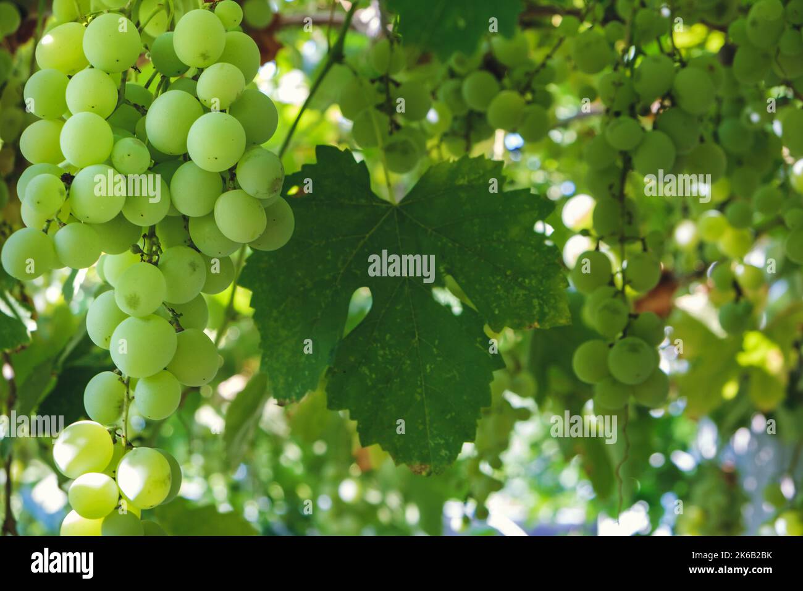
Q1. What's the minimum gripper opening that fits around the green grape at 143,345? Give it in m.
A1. About 0.018 meters across.

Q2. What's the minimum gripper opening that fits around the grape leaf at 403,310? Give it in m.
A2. About 0.109 meters across.

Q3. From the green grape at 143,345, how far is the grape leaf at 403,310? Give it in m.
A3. Approximately 0.118 meters.

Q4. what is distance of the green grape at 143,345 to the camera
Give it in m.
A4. Roughly 0.311 meters.

